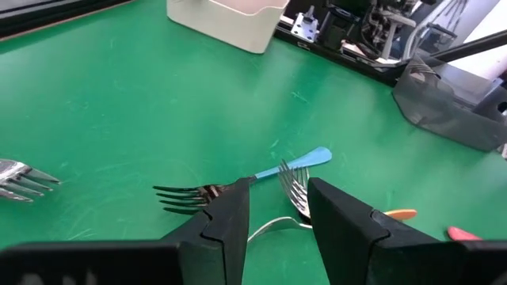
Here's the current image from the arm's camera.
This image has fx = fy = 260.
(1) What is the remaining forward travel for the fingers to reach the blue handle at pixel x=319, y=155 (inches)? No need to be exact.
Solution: 7 inches
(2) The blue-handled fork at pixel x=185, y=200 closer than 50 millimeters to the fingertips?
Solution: nope
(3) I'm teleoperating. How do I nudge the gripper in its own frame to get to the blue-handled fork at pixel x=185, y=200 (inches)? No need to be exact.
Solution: 3 inches to the left; 2 inches down; 3 inches forward
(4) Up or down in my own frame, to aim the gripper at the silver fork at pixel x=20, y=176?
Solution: down
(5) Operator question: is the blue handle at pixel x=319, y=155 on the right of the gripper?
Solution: yep
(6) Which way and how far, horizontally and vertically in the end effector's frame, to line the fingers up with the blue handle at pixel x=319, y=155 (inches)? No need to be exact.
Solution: 2 inches to the right; 2 inches down
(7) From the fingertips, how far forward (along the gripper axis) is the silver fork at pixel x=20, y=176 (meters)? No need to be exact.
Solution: 0.05 meters
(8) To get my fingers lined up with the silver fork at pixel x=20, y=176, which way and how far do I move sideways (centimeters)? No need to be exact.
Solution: 16 centimeters to the left
